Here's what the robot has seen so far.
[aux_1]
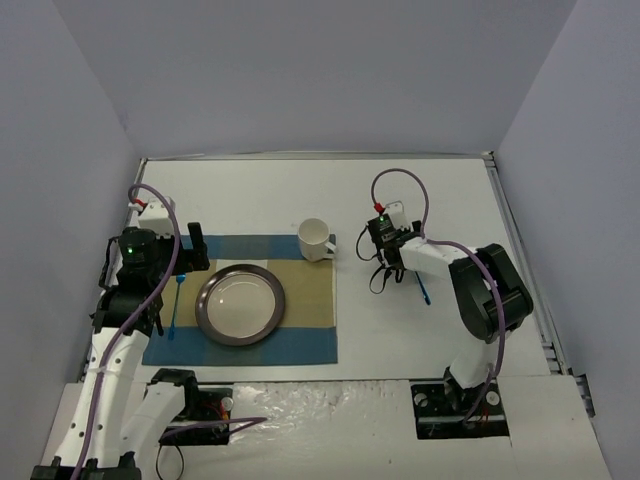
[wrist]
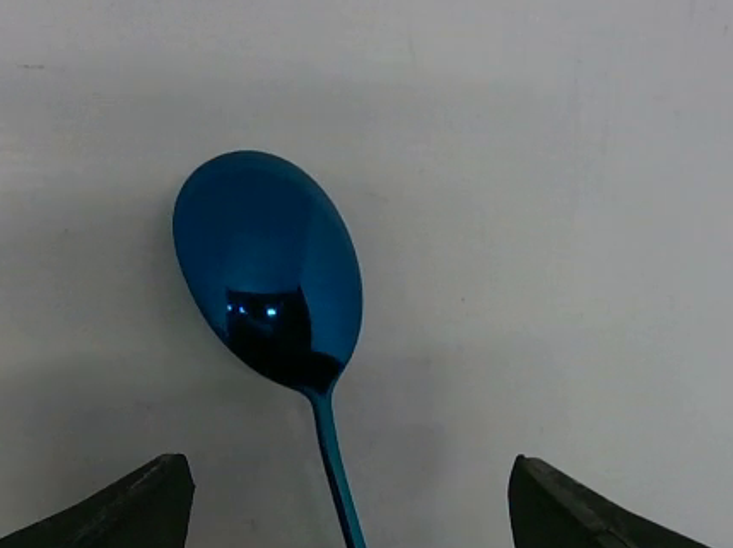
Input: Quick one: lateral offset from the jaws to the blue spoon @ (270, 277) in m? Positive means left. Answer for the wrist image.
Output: 0.017
